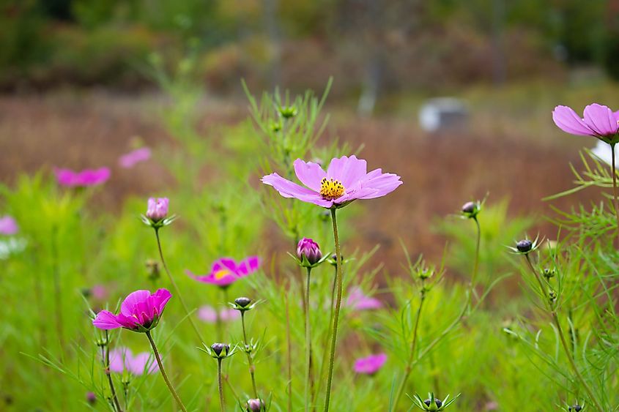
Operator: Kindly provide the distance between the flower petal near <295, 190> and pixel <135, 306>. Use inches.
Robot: about 4.0 in
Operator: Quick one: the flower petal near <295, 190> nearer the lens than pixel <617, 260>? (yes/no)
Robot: yes
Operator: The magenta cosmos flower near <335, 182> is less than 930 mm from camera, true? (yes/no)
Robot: yes
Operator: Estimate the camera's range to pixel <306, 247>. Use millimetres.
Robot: about 475 mm
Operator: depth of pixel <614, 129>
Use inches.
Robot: about 19.2 in
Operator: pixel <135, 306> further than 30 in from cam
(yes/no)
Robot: no
